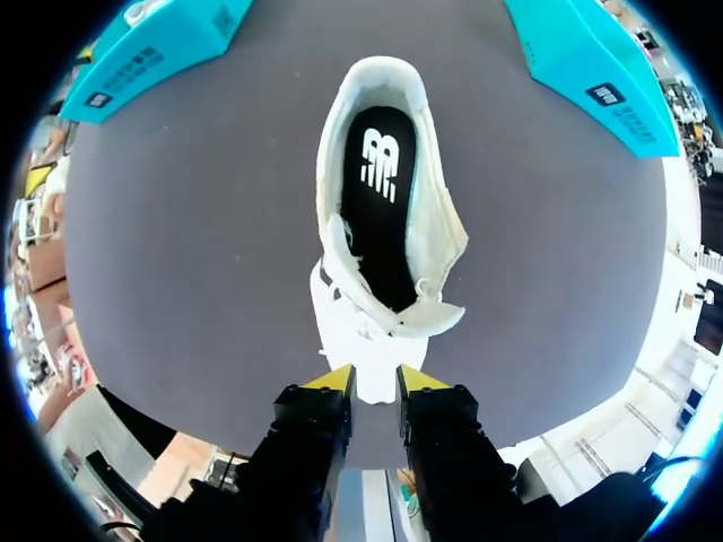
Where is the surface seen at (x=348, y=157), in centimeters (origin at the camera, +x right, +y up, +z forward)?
(-2.3, 9.6, 17.3)

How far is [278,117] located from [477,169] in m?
0.216

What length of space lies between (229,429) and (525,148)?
0.600m

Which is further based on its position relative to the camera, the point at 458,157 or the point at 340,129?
the point at 458,157

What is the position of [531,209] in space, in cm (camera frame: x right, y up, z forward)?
(18.4, 8.2, 23.2)

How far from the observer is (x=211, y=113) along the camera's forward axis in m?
0.176

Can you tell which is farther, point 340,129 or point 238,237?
point 238,237

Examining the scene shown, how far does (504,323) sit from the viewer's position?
0.265 m

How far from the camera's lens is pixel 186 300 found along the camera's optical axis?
228 mm

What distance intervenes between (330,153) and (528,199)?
229mm

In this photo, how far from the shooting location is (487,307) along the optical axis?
0.845 ft

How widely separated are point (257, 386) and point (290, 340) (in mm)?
98

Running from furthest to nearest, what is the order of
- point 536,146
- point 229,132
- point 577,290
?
point 577,290, point 536,146, point 229,132

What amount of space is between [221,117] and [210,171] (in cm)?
6.5

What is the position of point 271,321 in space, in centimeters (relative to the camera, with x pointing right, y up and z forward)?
(-11.6, -4.8, 24.3)

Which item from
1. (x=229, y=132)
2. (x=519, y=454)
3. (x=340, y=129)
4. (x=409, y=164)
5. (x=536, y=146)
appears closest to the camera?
(x=340, y=129)

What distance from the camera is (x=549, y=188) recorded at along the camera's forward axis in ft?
0.744

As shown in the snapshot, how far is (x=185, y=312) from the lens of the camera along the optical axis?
0.760 ft

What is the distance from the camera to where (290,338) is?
0.816 feet

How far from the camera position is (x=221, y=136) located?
0.611ft

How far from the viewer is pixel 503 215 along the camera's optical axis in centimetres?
23.2

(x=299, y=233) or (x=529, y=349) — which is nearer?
(x=299, y=233)

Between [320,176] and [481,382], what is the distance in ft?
1.032
